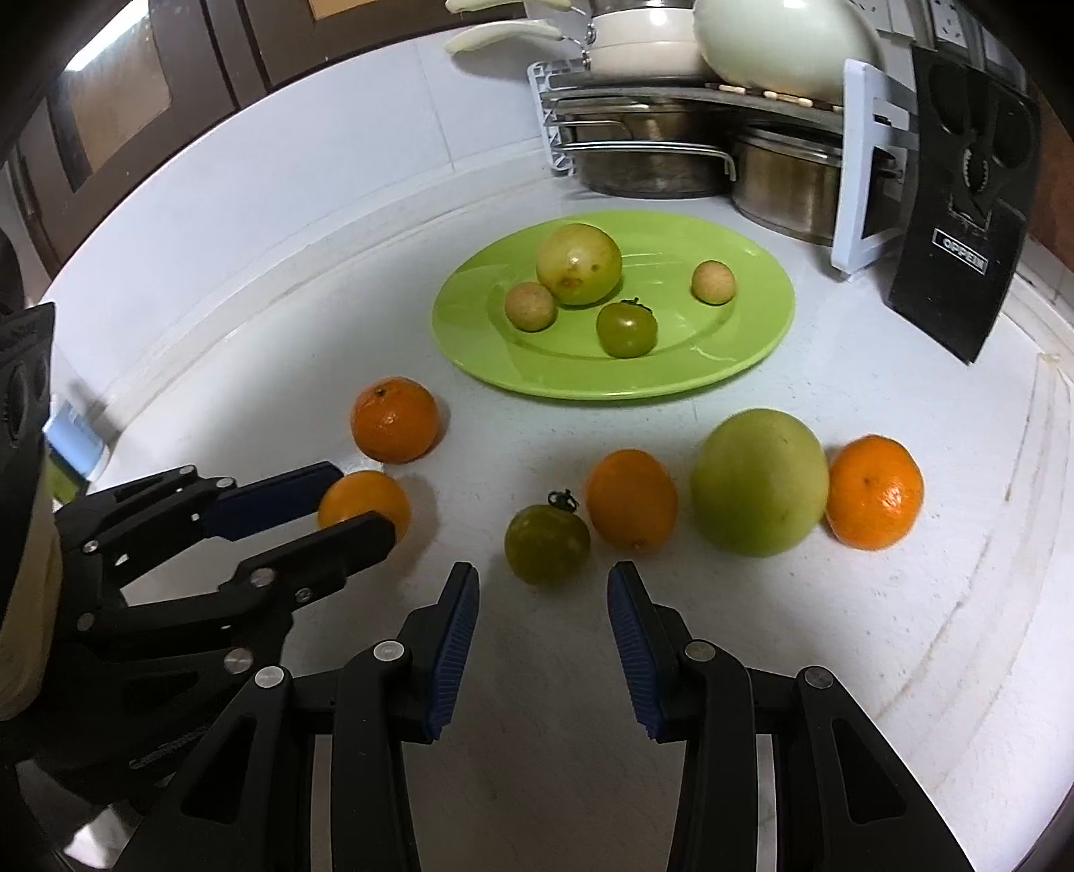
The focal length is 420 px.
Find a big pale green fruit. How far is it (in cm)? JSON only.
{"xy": [758, 482], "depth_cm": 11.0}
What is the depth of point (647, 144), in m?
0.284
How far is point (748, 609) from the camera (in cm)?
12.3
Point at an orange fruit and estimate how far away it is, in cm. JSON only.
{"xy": [878, 485], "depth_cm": 10.2}
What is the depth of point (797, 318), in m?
0.206
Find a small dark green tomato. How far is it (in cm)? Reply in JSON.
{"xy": [546, 543], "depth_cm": 12.9}
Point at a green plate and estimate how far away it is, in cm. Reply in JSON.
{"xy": [703, 343], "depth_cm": 18.8}
